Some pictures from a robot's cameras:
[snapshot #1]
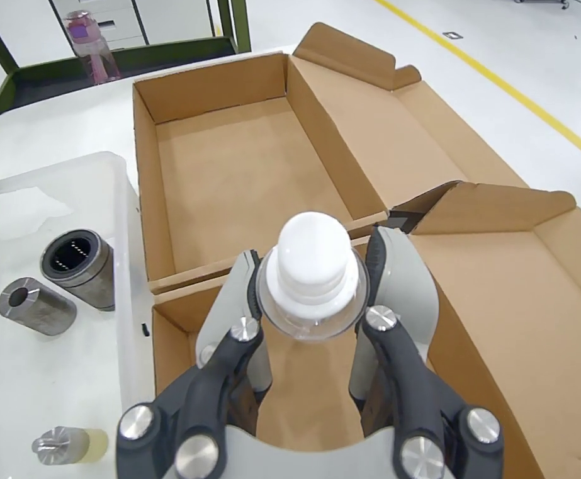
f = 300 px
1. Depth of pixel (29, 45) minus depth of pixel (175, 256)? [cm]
Close to 182.4 cm.
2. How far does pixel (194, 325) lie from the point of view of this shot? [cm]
It's about 27.8 cm away.
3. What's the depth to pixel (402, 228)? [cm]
Roughly 25.9 cm.
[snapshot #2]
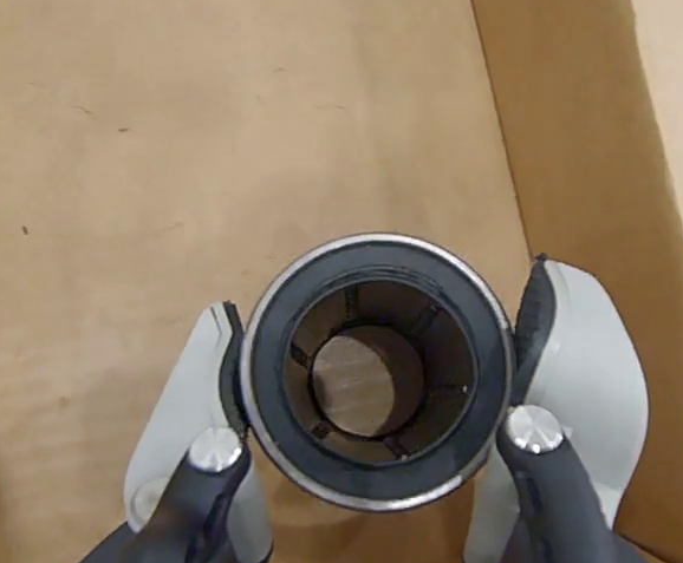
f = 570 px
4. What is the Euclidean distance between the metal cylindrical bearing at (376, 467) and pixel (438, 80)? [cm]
I get 13.6 cm.
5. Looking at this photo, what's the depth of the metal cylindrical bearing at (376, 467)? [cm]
About 10.0 cm from the camera.
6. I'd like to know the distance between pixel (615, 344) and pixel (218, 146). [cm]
My estimate is 13.3 cm.
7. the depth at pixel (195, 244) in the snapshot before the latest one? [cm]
It's about 34.3 cm away.
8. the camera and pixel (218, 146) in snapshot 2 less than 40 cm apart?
Yes
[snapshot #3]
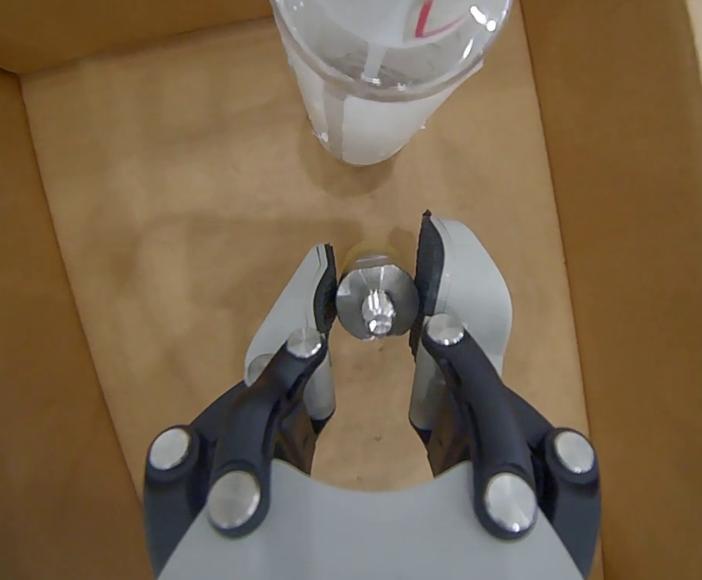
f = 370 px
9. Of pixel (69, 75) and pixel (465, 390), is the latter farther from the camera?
No
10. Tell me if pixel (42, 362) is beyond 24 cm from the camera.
No
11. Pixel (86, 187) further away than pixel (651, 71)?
Yes
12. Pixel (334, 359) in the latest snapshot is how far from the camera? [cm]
16.2 cm from the camera.
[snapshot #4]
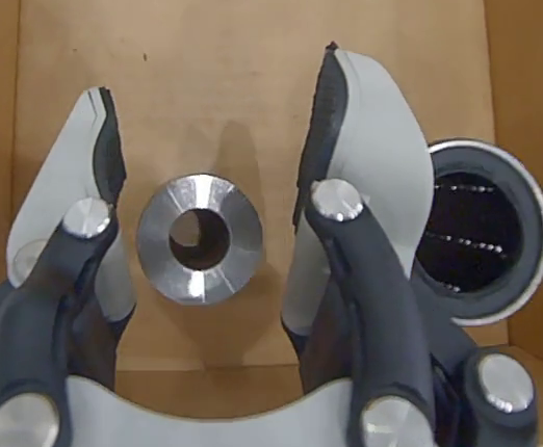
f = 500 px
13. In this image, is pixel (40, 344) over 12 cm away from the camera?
No
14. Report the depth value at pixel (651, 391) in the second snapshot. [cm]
The camera is 13.1 cm from pixel (651, 391) in the second snapshot.
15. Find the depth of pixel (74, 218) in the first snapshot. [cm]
33.0 cm, roughly.
